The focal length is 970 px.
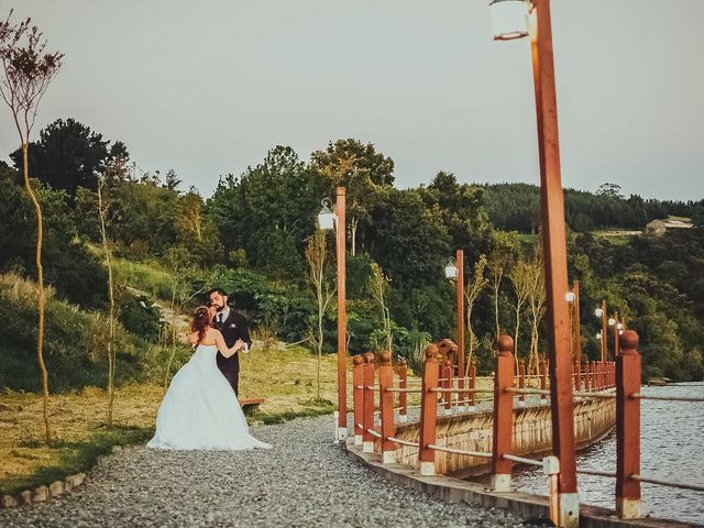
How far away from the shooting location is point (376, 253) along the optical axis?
173ft

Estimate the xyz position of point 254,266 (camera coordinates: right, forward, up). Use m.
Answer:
(-4.67, 46.75, -0.13)

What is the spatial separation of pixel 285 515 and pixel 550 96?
12.7 ft

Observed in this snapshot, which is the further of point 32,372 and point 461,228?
point 461,228

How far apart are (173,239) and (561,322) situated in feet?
143

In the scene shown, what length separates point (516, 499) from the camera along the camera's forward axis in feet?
24.6

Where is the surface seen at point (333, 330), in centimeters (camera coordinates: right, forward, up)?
(-74, 3991, -273)

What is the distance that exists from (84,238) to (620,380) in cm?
3217

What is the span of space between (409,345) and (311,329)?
6253mm

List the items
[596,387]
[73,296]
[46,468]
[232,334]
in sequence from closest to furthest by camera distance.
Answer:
[46,468]
[232,334]
[73,296]
[596,387]

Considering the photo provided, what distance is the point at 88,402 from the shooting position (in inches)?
829

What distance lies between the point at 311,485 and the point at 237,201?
4156cm

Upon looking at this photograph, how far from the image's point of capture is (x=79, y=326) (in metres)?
27.6

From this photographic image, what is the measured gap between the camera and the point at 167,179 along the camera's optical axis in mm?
62812

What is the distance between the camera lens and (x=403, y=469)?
10.8m

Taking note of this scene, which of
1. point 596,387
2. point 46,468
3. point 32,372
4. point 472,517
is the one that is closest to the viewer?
point 472,517

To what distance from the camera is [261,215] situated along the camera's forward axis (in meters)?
49.0

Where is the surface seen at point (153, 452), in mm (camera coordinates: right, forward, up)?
(-2664, 13070, -2531)

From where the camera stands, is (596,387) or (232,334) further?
(596,387)

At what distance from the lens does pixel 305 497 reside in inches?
354

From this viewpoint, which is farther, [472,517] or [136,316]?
[136,316]

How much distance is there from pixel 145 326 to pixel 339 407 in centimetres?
1725

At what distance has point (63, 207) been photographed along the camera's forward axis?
4222 centimetres
